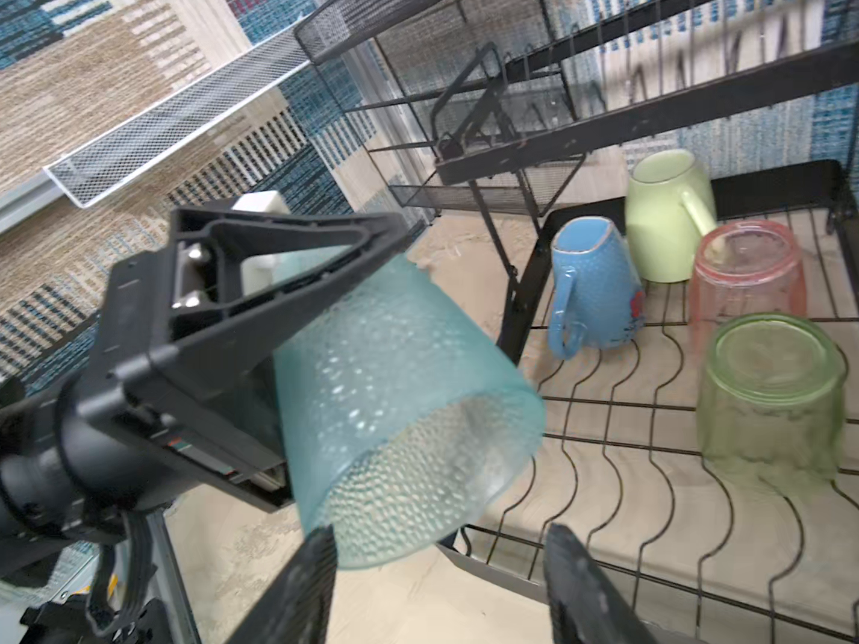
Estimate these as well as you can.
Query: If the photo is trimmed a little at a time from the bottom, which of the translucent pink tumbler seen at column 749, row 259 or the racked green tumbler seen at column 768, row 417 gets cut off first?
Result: the racked green tumbler
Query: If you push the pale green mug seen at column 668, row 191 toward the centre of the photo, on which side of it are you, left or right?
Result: right
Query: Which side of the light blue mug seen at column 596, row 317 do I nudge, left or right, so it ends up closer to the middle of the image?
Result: right
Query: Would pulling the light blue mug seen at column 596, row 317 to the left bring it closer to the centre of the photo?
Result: yes
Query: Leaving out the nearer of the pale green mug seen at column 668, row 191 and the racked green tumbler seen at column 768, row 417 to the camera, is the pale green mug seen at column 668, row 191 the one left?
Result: yes
